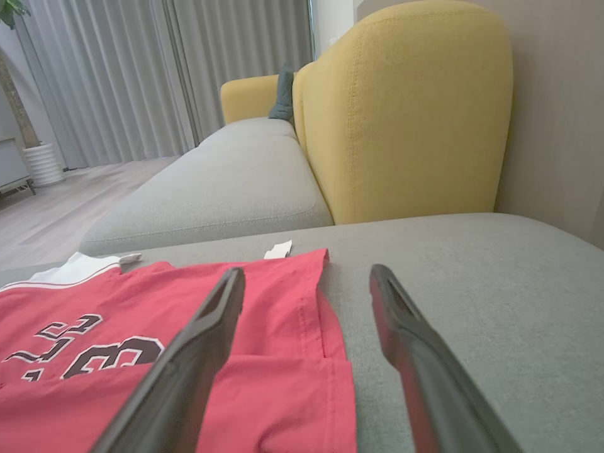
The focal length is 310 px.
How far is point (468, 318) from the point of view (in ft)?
0.839

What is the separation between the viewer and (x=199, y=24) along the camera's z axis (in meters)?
3.296

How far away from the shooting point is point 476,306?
0.886 ft

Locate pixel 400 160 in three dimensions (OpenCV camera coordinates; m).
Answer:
(0.173, -0.117, 0.556)

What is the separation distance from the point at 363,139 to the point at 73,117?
410.7cm

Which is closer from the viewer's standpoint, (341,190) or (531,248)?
(531,248)

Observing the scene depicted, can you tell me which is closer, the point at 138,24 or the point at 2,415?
the point at 2,415

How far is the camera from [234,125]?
238.8 cm

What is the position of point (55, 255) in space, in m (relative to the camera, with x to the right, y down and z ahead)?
(-1.149, 0.132, 1.417)

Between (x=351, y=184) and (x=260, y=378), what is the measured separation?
1.479 ft

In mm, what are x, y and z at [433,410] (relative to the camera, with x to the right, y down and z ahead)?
(28, 38, 61)

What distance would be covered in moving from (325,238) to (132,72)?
3.854 meters

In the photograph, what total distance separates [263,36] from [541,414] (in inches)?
152.14

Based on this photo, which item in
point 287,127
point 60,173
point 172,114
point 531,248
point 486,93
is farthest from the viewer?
point 172,114

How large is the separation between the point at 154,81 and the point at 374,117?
11.918ft

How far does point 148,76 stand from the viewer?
3.410 metres

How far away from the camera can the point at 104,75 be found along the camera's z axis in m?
3.379

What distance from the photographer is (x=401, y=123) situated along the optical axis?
1.747 ft

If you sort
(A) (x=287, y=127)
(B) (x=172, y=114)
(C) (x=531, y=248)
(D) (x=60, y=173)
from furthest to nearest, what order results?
(B) (x=172, y=114), (D) (x=60, y=173), (A) (x=287, y=127), (C) (x=531, y=248)

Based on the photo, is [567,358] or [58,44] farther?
[58,44]

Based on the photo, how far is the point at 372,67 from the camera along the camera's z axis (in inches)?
20.11

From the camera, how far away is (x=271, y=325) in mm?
253

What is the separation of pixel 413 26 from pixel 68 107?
4.161m
